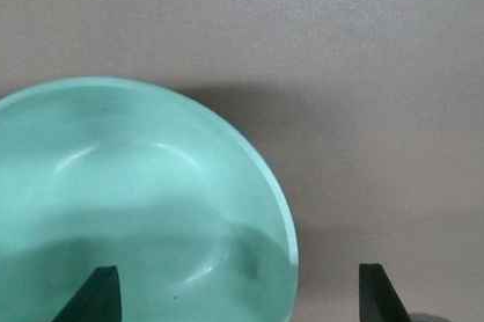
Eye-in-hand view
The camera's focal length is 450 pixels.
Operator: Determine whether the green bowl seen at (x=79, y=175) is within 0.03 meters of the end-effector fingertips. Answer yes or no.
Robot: No.
